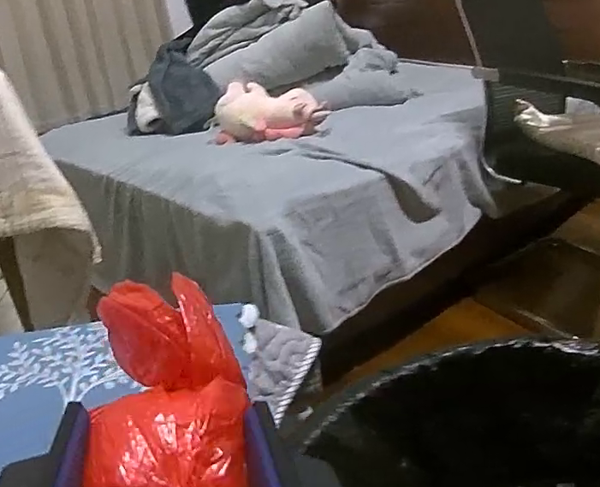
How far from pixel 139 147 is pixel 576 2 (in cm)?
200.3

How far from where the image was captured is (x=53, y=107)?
8.209ft

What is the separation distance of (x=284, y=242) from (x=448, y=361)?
0.560 metres

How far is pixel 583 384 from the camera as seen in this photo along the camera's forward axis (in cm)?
34.9

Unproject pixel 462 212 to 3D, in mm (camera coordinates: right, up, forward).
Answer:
(417, 82, 1292)

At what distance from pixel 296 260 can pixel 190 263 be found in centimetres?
29.3

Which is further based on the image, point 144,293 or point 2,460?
point 2,460

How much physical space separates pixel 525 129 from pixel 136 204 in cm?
101.6

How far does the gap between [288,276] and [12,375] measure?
568 mm

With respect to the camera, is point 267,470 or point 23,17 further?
point 23,17

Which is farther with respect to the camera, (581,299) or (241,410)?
(581,299)

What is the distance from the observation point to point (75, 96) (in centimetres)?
256.8

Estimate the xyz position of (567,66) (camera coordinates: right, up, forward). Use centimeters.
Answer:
(85.2, 54.4, 140.9)

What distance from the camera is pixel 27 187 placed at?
695 millimetres

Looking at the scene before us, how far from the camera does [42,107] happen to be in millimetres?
2455

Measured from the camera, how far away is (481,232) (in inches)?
54.62

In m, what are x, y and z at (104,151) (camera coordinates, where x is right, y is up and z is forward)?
(-0.626, 0.312, 1.617)

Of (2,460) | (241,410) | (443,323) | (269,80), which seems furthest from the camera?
(269,80)

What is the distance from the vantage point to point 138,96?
1.806 meters

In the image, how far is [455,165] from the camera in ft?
4.121

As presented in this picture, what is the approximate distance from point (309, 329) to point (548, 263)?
96.6 centimetres

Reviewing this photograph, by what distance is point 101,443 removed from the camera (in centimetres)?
10.3

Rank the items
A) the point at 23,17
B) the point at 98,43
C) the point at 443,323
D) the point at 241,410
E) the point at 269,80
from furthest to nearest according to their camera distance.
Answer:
1. the point at 98,43
2. the point at 23,17
3. the point at 269,80
4. the point at 443,323
5. the point at 241,410
